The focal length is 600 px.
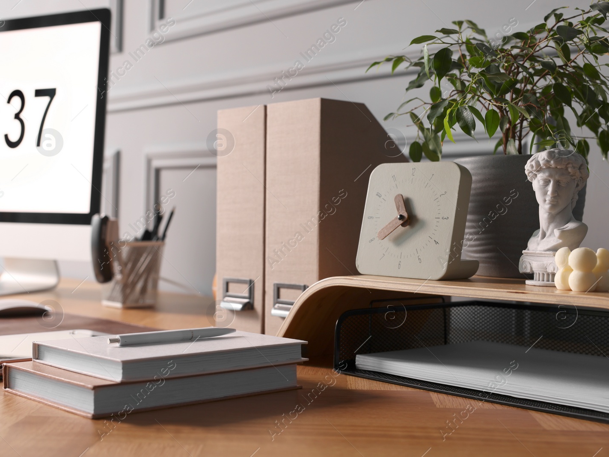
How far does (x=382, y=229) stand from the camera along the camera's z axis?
0.69 metres

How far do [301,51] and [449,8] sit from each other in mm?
339

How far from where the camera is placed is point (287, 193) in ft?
2.62

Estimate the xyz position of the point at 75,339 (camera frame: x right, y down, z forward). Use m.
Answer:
(-0.23, 0.11, 0.59)

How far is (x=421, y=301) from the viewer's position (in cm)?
83

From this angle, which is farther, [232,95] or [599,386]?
[232,95]

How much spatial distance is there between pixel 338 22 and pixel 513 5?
1.19 ft

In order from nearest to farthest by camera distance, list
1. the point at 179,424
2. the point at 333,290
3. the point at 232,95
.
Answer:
the point at 179,424
the point at 333,290
the point at 232,95

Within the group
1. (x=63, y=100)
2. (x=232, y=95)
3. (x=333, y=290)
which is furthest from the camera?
(x=232, y=95)

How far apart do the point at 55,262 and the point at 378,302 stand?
860 mm

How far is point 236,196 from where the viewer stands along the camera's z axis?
0.86 meters

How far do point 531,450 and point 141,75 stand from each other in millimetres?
1475

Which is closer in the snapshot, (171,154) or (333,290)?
(333,290)

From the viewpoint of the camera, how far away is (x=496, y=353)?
682 millimetres

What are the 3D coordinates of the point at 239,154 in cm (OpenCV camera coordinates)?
(-9, -11, 86)

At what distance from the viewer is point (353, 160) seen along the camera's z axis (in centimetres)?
81

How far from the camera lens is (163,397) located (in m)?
0.52

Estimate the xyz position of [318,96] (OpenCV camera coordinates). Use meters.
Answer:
(0.03, -0.28, 1.25)

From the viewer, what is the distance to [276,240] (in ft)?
2.65

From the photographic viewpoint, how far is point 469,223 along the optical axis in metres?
0.73

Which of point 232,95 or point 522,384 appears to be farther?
point 232,95

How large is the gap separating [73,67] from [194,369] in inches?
26.1

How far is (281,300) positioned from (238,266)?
10 cm
